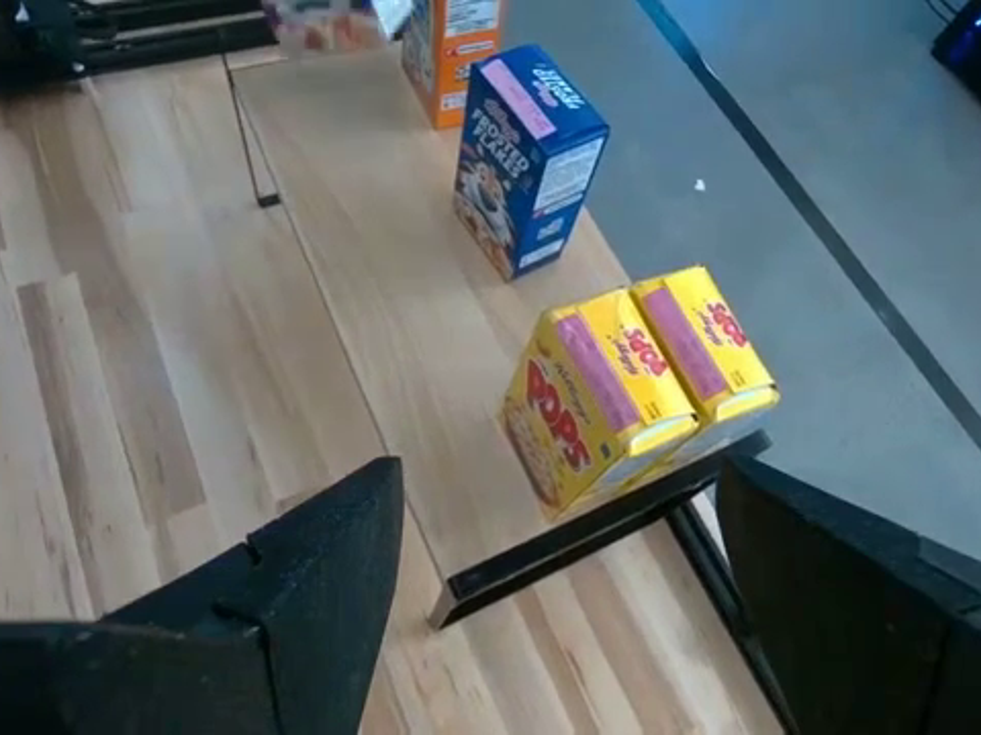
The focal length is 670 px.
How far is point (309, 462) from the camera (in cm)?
51.3
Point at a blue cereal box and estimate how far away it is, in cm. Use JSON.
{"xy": [536, 133], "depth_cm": 33.6}
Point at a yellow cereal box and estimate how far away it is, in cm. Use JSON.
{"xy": [599, 415], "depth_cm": 28.0}
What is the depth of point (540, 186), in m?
0.355
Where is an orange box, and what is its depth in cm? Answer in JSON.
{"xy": [454, 31], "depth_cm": 41.5}
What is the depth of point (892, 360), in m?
1.754
